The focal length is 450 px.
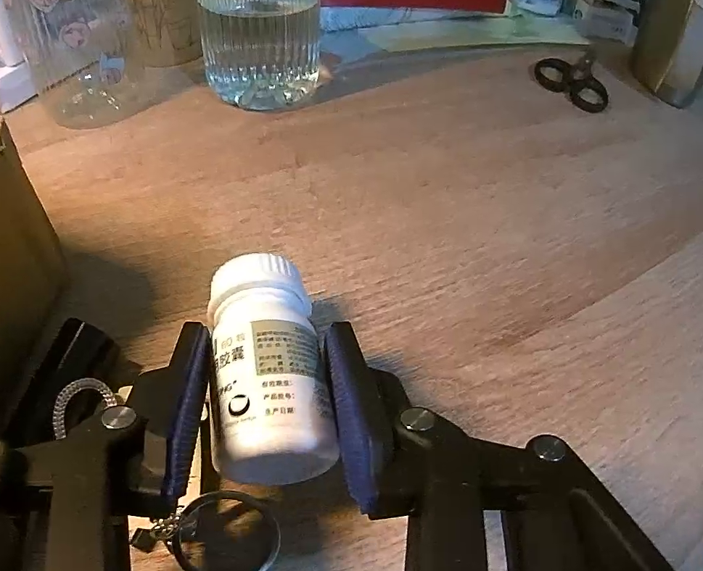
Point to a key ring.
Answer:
(225, 537)

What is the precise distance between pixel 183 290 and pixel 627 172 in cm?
24.3

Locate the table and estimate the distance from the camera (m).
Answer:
(490,236), 0.183 m

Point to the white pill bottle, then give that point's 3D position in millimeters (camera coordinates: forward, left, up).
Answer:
(270,381), at (99, 18, -22)

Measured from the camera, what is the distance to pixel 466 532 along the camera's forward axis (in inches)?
2.31

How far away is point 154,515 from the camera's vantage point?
0.220 feet

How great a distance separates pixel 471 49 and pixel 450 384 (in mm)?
238

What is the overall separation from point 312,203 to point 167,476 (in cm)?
13.3

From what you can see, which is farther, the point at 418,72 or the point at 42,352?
the point at 418,72

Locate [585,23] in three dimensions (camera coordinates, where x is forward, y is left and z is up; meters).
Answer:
(0.314, -0.225, 0.218)

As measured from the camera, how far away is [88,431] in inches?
2.77

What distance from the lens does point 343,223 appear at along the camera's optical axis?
178mm

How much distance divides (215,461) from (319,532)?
0.04 m

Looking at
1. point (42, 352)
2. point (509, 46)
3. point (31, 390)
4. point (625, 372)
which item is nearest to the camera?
point (31, 390)

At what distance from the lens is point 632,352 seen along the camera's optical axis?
6.26 inches

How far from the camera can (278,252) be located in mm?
166

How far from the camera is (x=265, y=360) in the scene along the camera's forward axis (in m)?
0.10

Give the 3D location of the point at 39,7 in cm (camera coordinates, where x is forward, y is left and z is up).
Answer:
(12.8, 13.0, 11.7)

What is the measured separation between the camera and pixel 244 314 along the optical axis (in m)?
0.11

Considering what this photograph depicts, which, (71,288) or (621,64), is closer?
(71,288)
